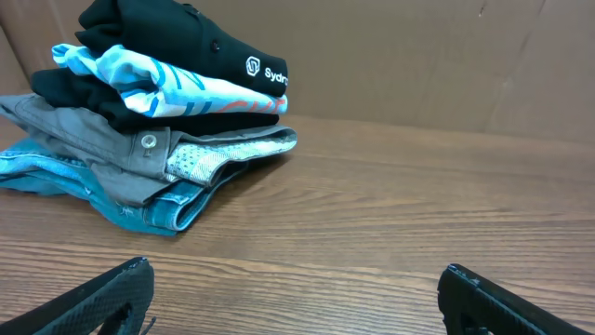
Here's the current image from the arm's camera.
The separation between the fingertips and the grey garment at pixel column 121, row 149 measures 27 cm.
Seen from the gripper's frame, the fingertips reach the light-blue shirt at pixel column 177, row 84 by moving 11 cm left, 2 cm up and 21 cm forward.
